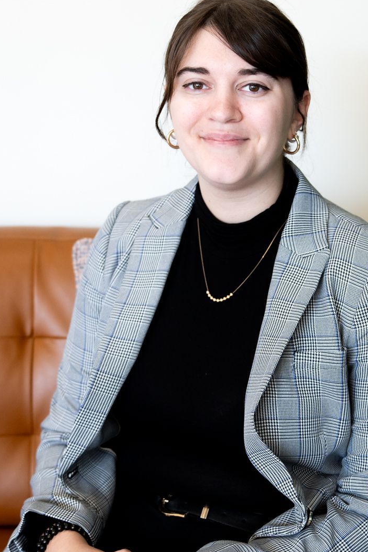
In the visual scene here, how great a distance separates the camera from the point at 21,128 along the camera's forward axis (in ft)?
6.23

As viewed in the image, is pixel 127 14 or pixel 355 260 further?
pixel 127 14

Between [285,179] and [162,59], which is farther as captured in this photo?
[162,59]

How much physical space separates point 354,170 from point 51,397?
0.81 meters

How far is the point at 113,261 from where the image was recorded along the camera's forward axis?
1468 mm

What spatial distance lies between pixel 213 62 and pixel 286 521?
2.26 feet

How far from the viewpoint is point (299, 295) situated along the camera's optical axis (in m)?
1.28

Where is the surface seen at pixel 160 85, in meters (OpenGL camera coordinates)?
(-0.05, 0.41, -1.85)

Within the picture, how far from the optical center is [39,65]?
1857 mm

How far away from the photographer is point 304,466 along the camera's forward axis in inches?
52.5

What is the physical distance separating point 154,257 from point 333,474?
450 mm

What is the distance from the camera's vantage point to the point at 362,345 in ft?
4.12

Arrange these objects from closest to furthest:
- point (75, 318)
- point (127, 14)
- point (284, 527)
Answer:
point (284, 527) → point (75, 318) → point (127, 14)

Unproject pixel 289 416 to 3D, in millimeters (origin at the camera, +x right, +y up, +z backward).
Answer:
(159, -211, -1286)

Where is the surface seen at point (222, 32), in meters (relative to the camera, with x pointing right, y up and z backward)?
(0.06, 0.36, -1.27)

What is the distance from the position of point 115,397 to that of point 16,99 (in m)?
0.81

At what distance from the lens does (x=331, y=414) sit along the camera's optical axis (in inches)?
50.9

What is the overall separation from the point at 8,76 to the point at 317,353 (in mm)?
994

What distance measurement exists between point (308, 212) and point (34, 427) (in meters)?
0.72

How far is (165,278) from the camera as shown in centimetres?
139

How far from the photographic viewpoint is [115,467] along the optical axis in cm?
144

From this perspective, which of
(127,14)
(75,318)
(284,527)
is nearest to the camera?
(284,527)

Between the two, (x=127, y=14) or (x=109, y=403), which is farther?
(x=127, y=14)
